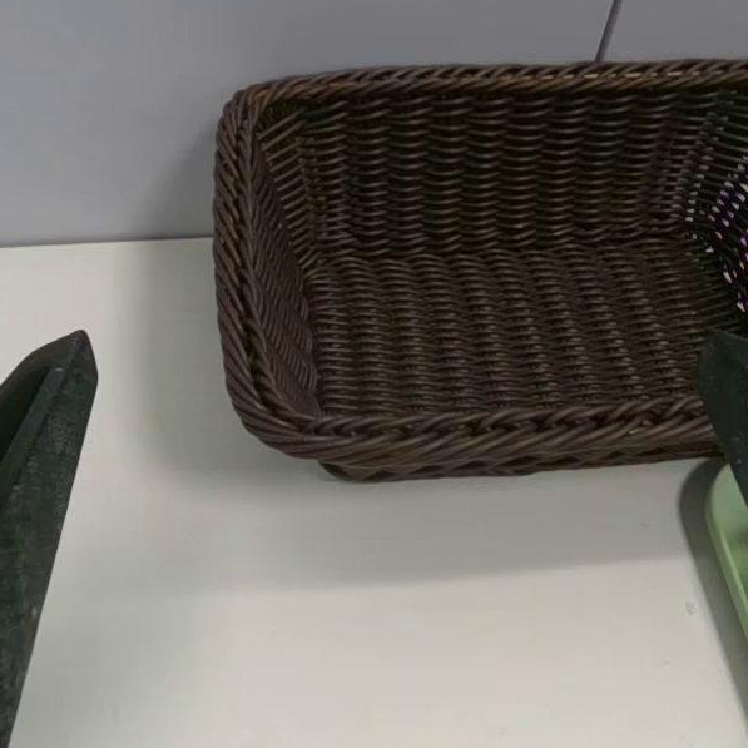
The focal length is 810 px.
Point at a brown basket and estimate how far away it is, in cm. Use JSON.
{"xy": [573, 271], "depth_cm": 43.7}
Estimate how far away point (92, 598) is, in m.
0.347
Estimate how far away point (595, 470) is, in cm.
38.0
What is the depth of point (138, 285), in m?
0.445
